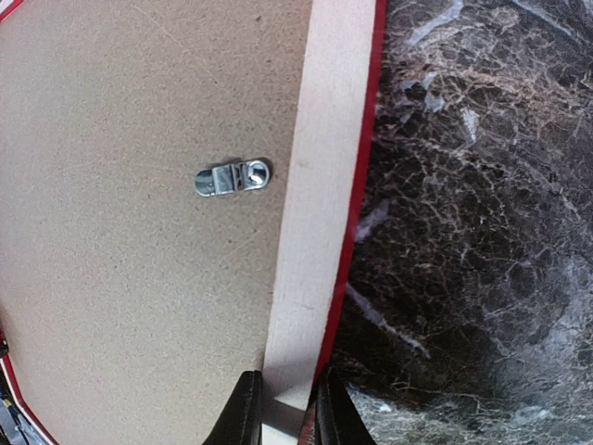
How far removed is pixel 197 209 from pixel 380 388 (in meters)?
0.085

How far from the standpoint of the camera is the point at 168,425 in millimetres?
126

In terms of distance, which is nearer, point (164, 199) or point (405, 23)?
point (405, 23)

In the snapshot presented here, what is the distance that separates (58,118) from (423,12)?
156mm

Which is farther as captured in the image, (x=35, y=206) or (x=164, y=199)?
(x=35, y=206)

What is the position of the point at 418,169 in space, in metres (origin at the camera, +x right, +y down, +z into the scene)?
(0.036, -0.015, 0.082)

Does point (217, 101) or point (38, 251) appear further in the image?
point (38, 251)

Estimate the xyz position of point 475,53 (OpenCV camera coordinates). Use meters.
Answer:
(0.053, -0.048, 0.070)

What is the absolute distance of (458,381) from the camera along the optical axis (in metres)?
0.084

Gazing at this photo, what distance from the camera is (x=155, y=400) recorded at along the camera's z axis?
0.404 feet

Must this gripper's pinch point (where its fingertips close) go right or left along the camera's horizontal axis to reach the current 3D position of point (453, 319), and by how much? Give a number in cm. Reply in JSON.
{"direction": "right", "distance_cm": 4.9}

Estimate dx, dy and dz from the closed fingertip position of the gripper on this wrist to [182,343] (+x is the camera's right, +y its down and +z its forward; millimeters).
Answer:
(-40, -7, 15)

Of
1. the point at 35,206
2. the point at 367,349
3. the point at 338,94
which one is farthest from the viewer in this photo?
the point at 35,206

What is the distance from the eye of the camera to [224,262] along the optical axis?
0.096 m

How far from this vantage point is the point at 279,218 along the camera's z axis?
88 mm

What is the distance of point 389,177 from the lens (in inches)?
3.35

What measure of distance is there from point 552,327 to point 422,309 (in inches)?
1.78

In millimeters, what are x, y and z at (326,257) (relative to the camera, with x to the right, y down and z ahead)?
(9, 8, 77)

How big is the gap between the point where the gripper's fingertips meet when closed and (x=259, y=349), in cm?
1.5

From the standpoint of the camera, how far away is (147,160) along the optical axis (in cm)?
10.1

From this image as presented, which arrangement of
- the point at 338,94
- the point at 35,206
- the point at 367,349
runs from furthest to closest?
the point at 35,206
the point at 367,349
the point at 338,94

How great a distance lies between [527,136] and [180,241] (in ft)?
0.365

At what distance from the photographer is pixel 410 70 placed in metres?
0.078

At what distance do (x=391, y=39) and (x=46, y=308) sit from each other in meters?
0.215

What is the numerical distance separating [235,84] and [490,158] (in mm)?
76

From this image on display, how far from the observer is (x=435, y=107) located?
77mm

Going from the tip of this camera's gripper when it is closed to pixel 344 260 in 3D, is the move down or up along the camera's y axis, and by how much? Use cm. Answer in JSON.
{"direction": "up", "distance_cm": 4.2}
